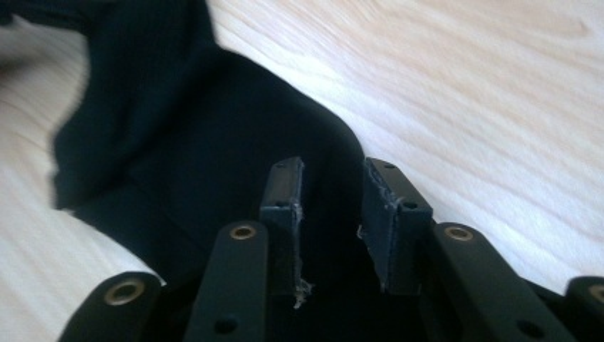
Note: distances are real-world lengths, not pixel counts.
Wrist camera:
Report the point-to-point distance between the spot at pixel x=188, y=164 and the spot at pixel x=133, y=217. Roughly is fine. 3 cm
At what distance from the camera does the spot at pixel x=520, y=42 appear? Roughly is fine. 16 cm
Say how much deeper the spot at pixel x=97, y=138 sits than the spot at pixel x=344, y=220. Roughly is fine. 2 cm
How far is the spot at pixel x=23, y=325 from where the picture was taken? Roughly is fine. 13 cm
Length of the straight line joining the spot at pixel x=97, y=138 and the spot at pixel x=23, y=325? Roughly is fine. 9 cm
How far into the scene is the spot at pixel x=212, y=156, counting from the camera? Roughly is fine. 14 cm
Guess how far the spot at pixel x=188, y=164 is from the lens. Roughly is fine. 14 cm
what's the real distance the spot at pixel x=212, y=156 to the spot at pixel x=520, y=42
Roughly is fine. 16 cm
